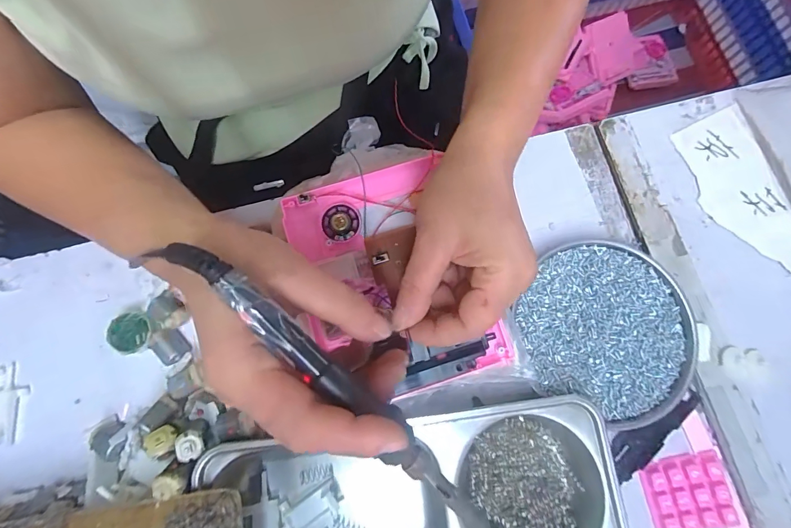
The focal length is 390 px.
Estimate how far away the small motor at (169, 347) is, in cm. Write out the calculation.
Edge pixels: (158, 330), (181, 360)
Real size ≈ 3.0 cm
Apparent size = √((181 − 158)² + (360 − 330)²) = 38 px
Distance = focal length × real size / apparent size = 390 × 3.0 / 38 = 30.8 cm
